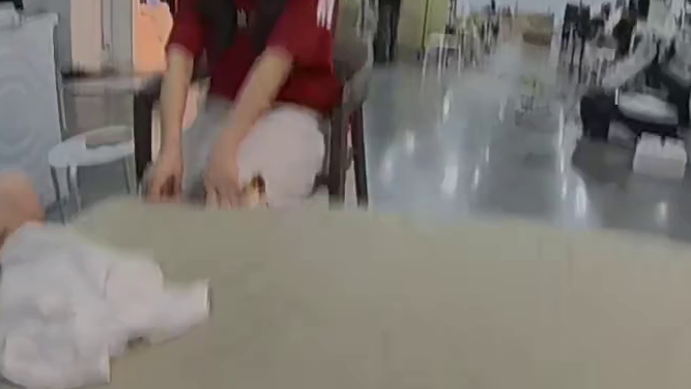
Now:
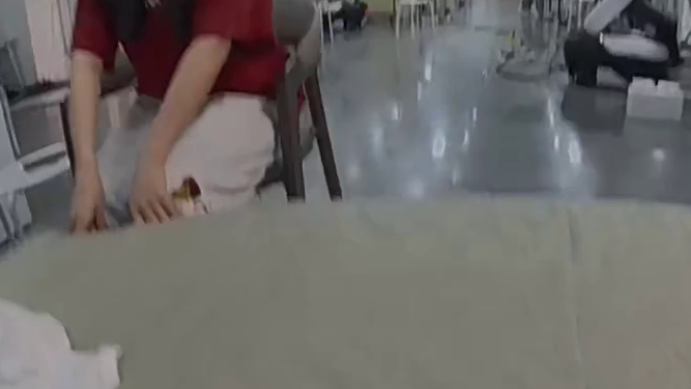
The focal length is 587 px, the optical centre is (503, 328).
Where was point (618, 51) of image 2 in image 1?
[631, 109]
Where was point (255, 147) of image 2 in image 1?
[310, 156]
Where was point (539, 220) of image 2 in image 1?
[545, 238]
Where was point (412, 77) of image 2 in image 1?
[432, 112]
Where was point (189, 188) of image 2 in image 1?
[256, 181]
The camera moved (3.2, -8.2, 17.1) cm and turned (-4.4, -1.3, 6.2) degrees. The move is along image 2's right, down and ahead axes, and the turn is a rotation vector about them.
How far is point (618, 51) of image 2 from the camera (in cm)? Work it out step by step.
In image 1: (631, 109)
Lens distortion: too large to triangulate
Depth by eye: about 342.8 cm
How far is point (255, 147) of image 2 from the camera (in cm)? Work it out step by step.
In image 1: (310, 156)
Lens distortion: too large to triangulate
Depth by eye: about 101.6 cm
